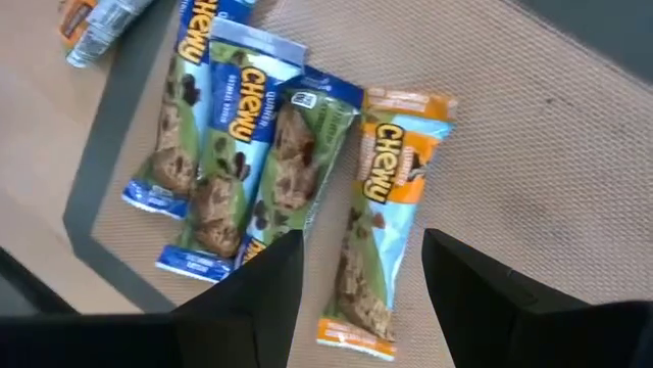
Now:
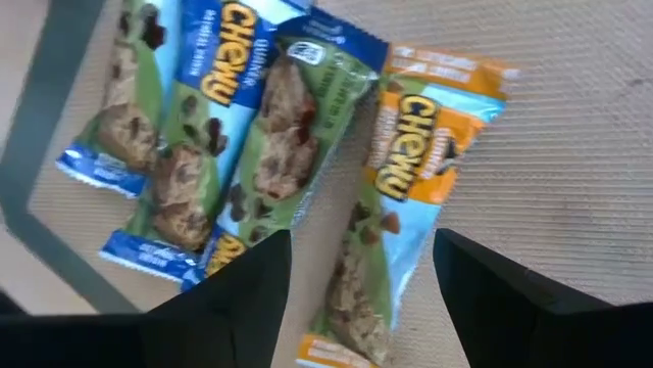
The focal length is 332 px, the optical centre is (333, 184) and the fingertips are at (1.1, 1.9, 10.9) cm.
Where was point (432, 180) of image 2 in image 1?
[405, 186]
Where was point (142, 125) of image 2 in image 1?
[184, 161]
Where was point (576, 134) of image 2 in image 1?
[511, 142]
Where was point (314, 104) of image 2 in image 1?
[313, 137]
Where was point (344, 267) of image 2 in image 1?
[346, 259]
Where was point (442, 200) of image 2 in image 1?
[415, 201]
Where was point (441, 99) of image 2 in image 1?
[405, 125]
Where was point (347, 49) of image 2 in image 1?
[333, 94]
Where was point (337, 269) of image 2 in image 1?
[341, 261]
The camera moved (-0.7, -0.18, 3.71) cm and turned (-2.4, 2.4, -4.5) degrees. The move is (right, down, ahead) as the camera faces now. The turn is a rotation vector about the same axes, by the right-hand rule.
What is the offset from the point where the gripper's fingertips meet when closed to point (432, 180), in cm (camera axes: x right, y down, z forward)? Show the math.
Same point in image 1: (405, 186)
Lens distortion: small
With the camera's turn undone = (405, 186) rotated by (2.4, -2.4, 4.5) degrees = (391, 177)
Parallax in x = 391 - 432 = -41 px
Pixels from centre = 391 - 333 = 58 px
Depth = (focal length · move right - pixels from centre · move ahead) / parallax = (332 · (-0.7) - 58 · 3.71) / (-41) = (-232.4 - 215.18) / (-41) = -447.58 / (-41) = 10.9 cm
Right of the camera = (x - centre x) · depth / focal length = (432 - 333) · 10.9 / 332 = 3.3 cm
Down from the camera = (y - centre y) · depth / focal length = (180 - 184) · 10.9 / 332 = -0.1 cm
Offset = (right, down, depth) - fingertips = (3.3, -0.1, 10.9) - (1.1, 1.9, 10.9) = (2.2, -2.0, 0.0) cm
Is that point where the fingertips would close? no
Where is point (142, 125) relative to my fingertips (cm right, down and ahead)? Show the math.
Same point in image 1: (184, 161)
Lens distortion: small
With the camera's turn undone = (184, 161) rotated by (2.4, -2.4, 4.5) degrees = (169, 134)
Parallax in x = 169 - 142 = 27 px
Pixels from centre = 169 - 333 = -164 px
Depth = (focal length · move right - pixels from centre · move ahead) / parallax = (332 · (-0.7) - (-164) · 3.71) / 27 = (-232.4 - (-608.44)) / 27 = 376.04 / 27 = 13.9 cm
Right of the camera = (x - centre x) · depth / focal length = (142 - 333) · 13.9 / 332 = -8.0 cm
Down from the camera = (y - centre y) · depth / focal length = (125 - 184) · 13.9 / 332 = -2.5 cm
Offset = (right, down, depth) - fingertips = (-8.0, -2.5, 13.9) - (1.1, 1.9, 10.9) = (-9.1, -4.4, 3.0) cm
Is that point where the fingertips would close? no
